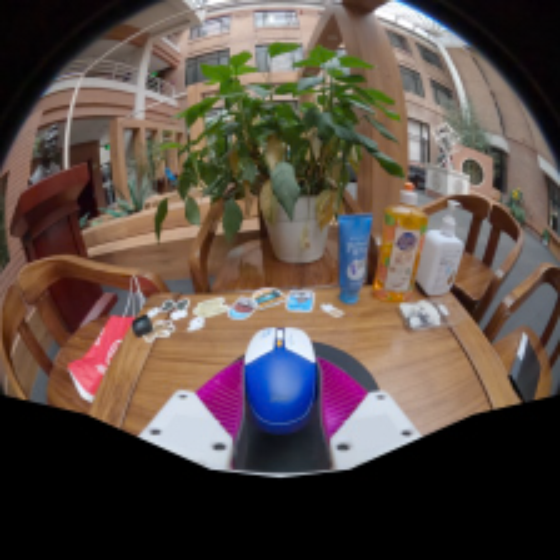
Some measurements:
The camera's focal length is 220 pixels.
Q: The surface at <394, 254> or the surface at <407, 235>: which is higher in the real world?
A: The surface at <407, 235> is higher.
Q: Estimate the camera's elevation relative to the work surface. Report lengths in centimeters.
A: It's 25.0 cm up.
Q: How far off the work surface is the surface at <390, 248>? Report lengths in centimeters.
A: It's 10.9 cm up.
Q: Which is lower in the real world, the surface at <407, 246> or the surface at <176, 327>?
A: The surface at <176, 327> is lower.
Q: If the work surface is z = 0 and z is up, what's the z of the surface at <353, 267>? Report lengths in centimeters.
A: It's 7.4 cm up.
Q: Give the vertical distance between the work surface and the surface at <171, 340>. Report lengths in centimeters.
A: Its height is 0.0 cm.
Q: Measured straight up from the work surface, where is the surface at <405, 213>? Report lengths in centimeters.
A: It's 17.3 cm up.
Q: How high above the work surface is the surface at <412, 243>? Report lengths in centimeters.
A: It's 12.4 cm up.
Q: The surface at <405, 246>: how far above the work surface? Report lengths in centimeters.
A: Its height is 11.8 cm.
